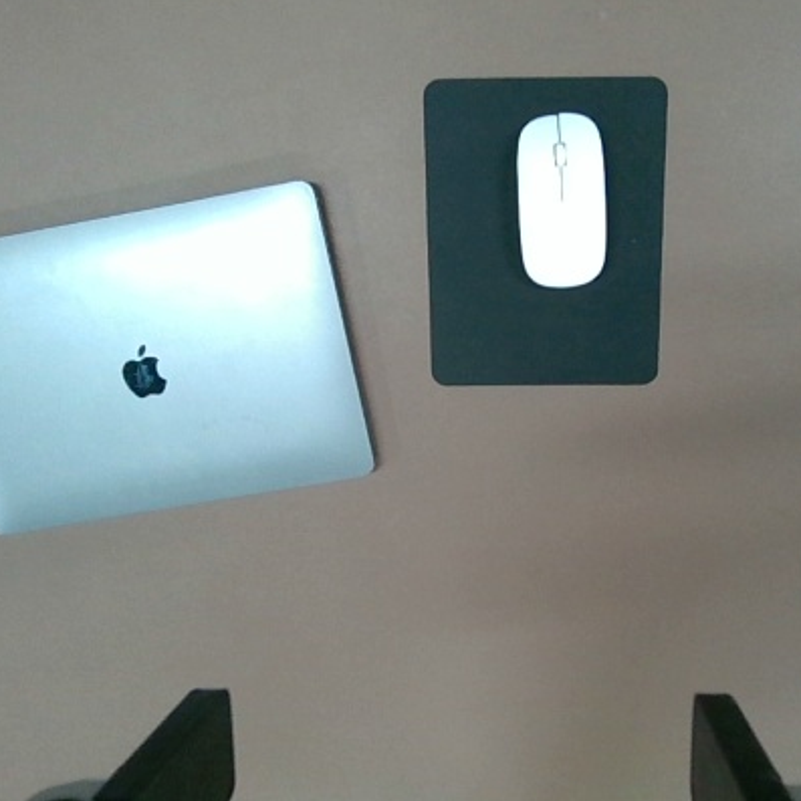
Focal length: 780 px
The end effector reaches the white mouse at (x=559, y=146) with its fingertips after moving 4.2 cm right, 22.3 cm up and 37.0 cm forward.
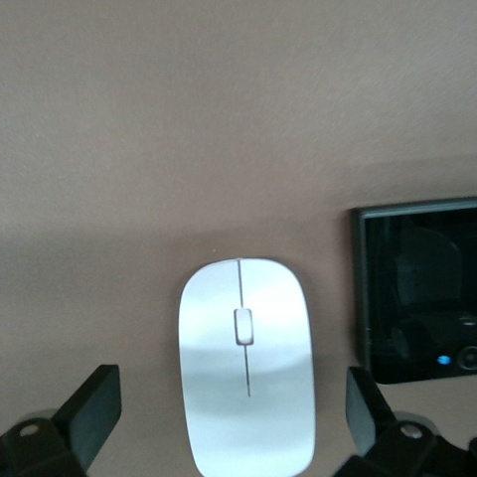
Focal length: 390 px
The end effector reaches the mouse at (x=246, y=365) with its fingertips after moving 0.6 cm right, 1.1 cm up and 0.2 cm back.
